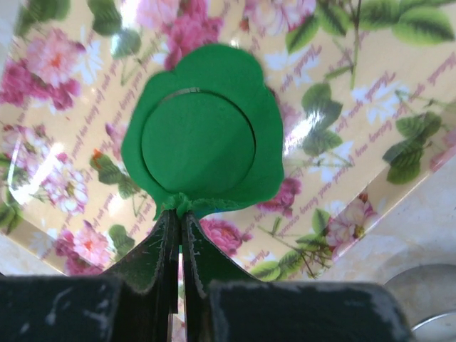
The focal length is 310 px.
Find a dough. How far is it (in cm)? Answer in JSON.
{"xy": [210, 64], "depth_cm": 15.3}
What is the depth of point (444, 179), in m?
0.155
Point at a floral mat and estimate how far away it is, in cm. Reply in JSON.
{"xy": [342, 85], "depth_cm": 14.7}
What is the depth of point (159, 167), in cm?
17.8
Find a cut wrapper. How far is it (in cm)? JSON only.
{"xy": [197, 142], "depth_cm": 16.6}
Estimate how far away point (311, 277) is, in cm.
17.7
